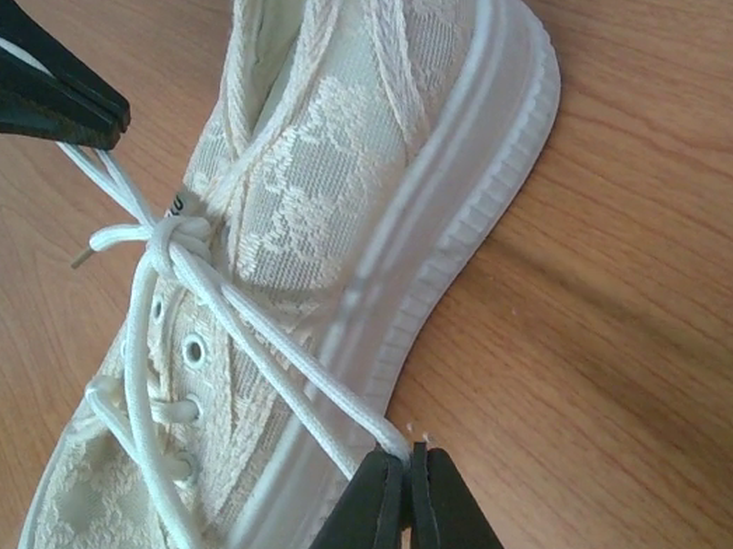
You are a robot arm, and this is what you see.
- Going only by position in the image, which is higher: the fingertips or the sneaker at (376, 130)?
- The sneaker at (376, 130)
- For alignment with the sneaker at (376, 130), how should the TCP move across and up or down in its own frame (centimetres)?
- 0.8 centimetres to the left, then 4.9 centimetres up
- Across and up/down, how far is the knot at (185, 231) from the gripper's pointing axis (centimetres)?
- 5.4 centimetres to the left, then 2.6 centimetres up
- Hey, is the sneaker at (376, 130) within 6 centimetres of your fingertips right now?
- No
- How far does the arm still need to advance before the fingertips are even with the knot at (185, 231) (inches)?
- 2.1 inches
